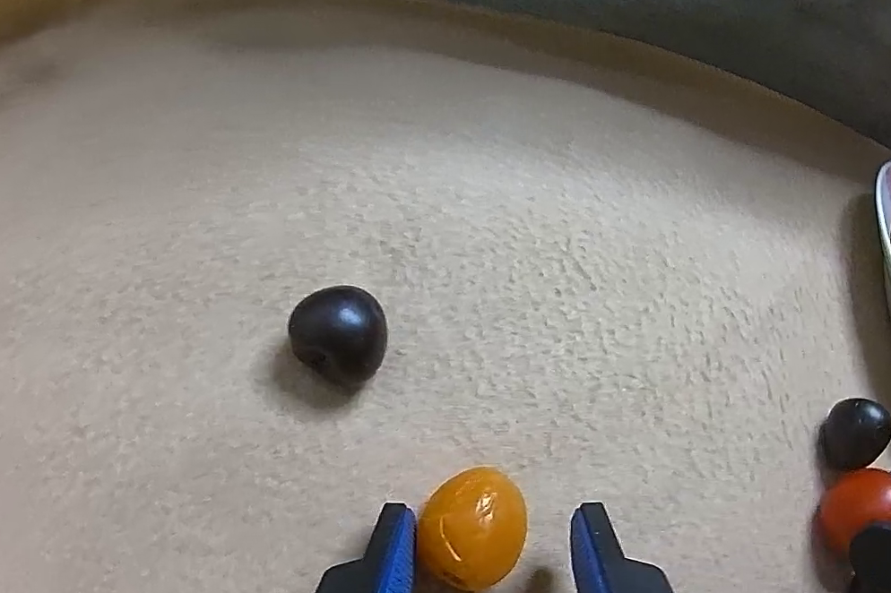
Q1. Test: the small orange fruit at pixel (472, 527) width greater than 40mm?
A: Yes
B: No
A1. B

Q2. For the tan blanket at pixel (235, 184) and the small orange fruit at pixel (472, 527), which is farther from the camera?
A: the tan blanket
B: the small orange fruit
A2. A

